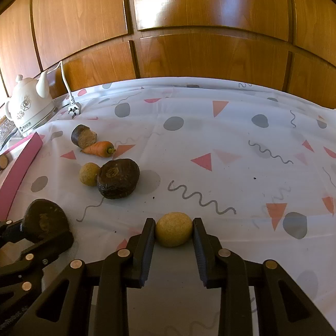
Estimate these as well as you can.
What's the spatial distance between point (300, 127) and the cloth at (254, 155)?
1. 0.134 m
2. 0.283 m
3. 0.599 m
1.
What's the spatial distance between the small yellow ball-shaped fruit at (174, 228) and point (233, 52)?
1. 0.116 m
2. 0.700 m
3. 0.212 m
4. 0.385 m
4.
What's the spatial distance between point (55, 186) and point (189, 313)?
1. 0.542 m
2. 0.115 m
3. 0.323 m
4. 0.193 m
4.
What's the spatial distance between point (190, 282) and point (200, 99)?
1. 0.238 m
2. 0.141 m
1.
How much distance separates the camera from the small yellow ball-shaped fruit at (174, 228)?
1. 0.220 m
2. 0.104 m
2.
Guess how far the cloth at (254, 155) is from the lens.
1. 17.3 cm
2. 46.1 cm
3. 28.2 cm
1.
